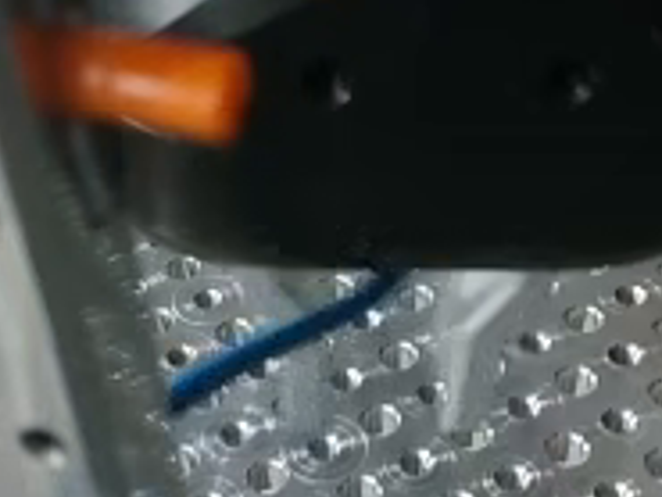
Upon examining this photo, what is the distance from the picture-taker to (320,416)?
0.757 feet

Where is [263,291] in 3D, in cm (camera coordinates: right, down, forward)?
(-1.7, 1.0, 26.3)

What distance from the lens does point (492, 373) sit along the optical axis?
0.804ft

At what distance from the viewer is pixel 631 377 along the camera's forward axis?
243 mm

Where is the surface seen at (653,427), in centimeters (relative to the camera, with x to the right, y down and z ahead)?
(6.9, 3.8, 23.2)

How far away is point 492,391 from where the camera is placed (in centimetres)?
24.1

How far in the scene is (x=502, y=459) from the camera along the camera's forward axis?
0.23 meters

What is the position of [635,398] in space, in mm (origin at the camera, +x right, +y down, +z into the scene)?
(67, 33, 239)

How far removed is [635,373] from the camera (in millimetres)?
244

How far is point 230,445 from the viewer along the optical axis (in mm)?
227

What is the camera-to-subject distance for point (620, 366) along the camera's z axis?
246 mm

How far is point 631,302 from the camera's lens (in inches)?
10.48

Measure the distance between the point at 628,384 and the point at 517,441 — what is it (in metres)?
0.03
